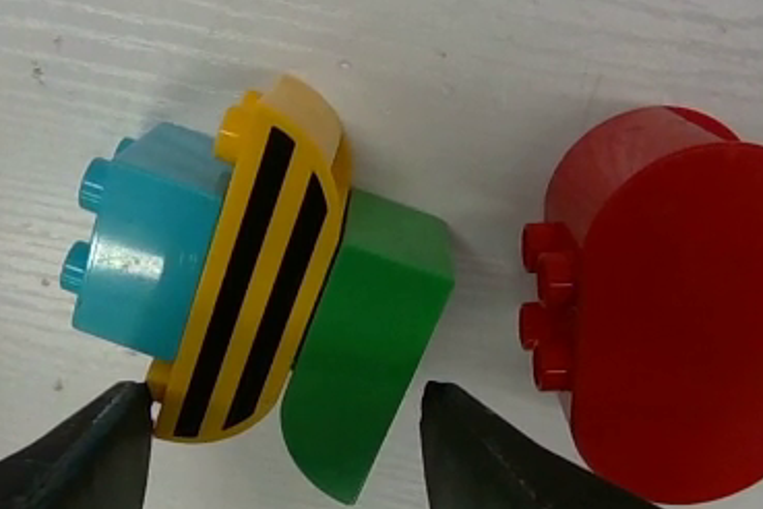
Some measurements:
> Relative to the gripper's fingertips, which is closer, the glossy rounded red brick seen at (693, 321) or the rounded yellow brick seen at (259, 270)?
The rounded yellow brick
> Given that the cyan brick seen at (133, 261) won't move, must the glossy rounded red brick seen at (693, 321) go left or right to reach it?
Left
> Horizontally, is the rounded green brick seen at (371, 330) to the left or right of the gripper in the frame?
Right
